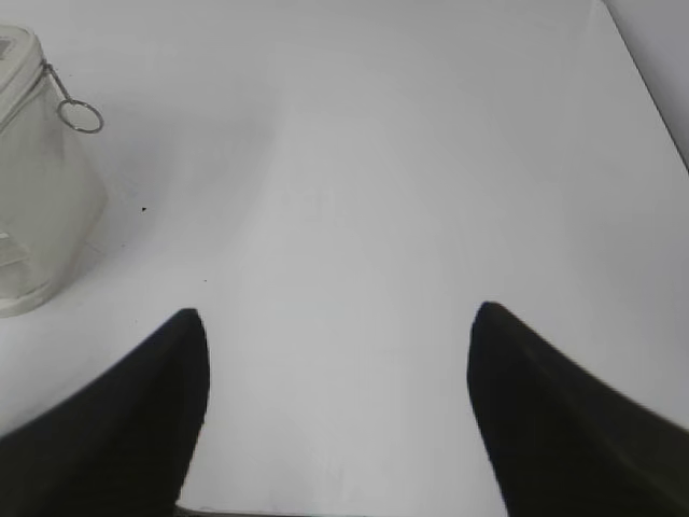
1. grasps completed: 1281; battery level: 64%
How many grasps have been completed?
1281 grasps have been completed.
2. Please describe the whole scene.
A mostly empty white surface fills the view, with a couple of tiny dark specks on it. A pale greyish container-like object with a small ring hanging from it is partly visible at the left edge. Two dark, out-of-focus gripper fingers reach in from the bottom corners.
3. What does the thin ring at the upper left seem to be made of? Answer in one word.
Metal
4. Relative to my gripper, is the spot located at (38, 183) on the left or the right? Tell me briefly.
I'm going with left.
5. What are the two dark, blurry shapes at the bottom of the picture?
The gripper's fingers
